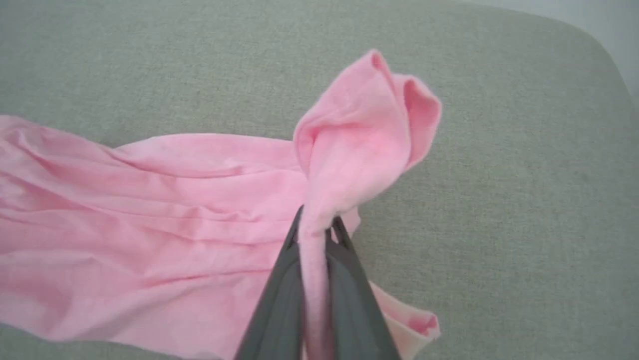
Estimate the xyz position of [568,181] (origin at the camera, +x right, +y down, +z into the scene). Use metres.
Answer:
(0.225, 0.003, 0.210)

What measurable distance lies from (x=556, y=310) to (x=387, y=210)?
146 millimetres

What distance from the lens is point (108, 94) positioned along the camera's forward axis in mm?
213

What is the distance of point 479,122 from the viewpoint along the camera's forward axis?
0.732 feet

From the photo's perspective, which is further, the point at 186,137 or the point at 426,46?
the point at 426,46

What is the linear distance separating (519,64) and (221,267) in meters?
0.351

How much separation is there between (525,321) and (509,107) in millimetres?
188

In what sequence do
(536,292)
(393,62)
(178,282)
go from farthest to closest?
(393,62)
(536,292)
(178,282)

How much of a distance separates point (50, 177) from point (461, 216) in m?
0.298

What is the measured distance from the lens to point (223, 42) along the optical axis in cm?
24.3

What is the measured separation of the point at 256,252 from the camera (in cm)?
16.0

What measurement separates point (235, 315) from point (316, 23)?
10.95 inches

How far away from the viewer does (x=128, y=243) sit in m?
0.157

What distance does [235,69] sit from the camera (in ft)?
0.749

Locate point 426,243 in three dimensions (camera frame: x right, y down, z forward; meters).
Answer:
(0.081, 0.049, 0.183)

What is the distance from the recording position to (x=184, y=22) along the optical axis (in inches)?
9.99

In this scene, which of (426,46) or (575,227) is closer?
(575,227)

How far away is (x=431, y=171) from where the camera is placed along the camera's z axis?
0.201 metres

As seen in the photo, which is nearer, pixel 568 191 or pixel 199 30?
pixel 568 191

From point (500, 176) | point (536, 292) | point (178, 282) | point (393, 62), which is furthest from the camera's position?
point (393, 62)

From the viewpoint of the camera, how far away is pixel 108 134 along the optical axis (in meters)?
0.198

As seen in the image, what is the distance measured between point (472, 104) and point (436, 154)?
2.84 inches

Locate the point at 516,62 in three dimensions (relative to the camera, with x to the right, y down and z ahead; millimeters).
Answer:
(219, -128, 260)
